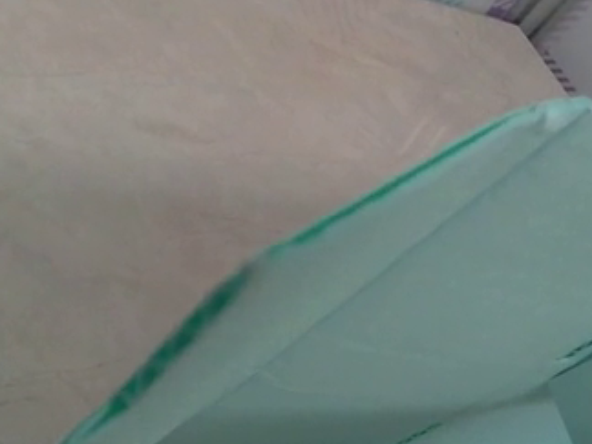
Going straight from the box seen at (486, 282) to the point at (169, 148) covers 271 millimeters.
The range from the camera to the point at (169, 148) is 336 millimeters.
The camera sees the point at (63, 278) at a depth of 264 millimeters.
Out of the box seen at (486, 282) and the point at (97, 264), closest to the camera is the box seen at (486, 282).
